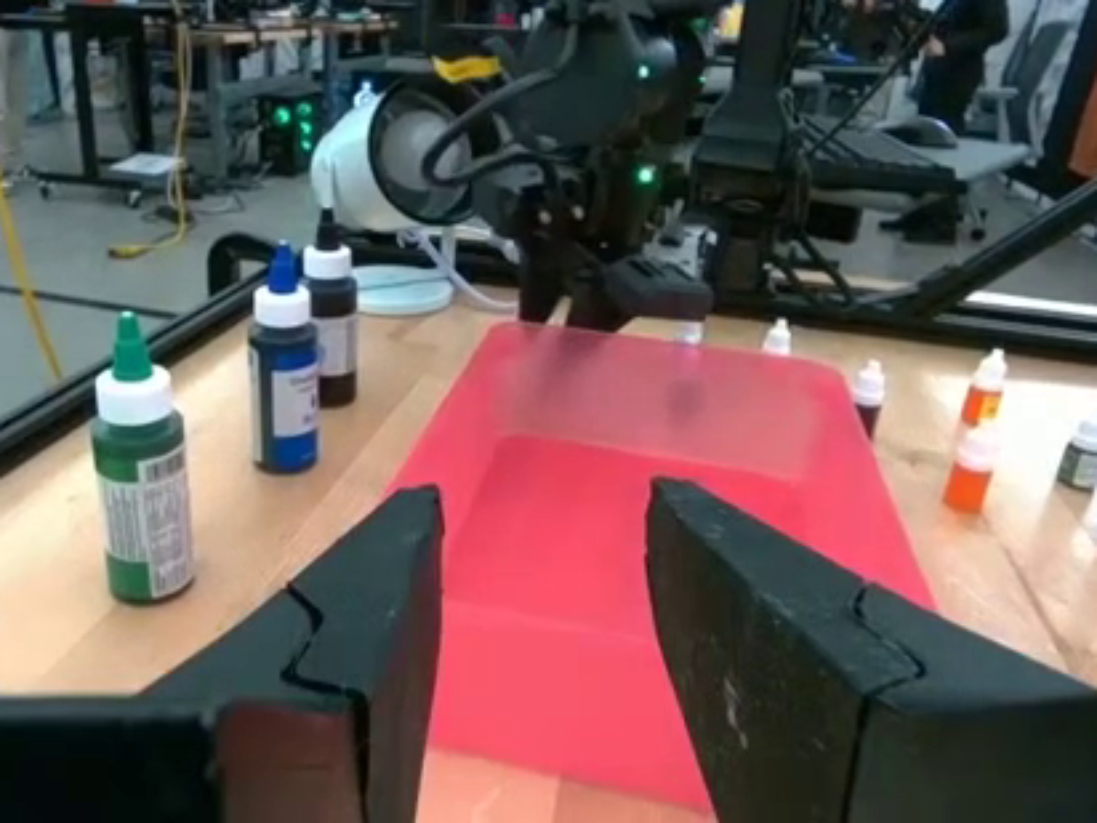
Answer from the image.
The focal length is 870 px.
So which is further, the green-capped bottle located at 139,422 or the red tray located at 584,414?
The red tray lies farther out.

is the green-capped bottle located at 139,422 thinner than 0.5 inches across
no

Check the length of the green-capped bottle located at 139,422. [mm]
Roughly 117 millimeters at its longest.

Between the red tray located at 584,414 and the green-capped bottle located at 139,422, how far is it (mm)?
Roughly 246 millimeters.

